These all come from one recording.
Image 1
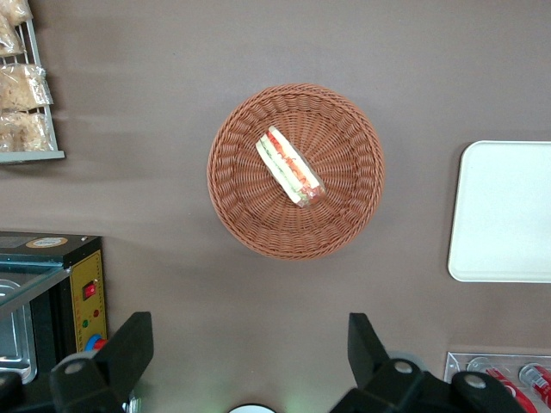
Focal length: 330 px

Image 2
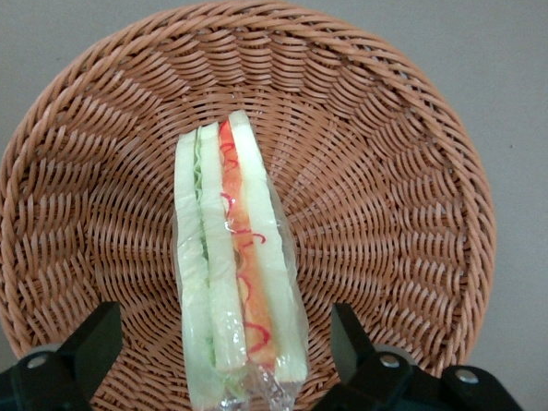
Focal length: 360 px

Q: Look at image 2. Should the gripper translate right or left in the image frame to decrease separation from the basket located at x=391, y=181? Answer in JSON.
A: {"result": "right"}
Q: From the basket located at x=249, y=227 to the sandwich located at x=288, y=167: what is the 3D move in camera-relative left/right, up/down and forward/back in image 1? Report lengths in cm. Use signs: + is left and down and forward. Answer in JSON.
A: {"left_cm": -6.8, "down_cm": -9.6, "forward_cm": -9.4}
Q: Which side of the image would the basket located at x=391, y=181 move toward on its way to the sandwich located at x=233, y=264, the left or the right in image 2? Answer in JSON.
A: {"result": "left"}
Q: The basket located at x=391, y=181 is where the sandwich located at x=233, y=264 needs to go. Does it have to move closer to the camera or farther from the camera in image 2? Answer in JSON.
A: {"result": "farther"}
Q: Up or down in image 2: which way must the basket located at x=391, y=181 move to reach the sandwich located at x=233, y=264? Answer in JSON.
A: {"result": "down"}
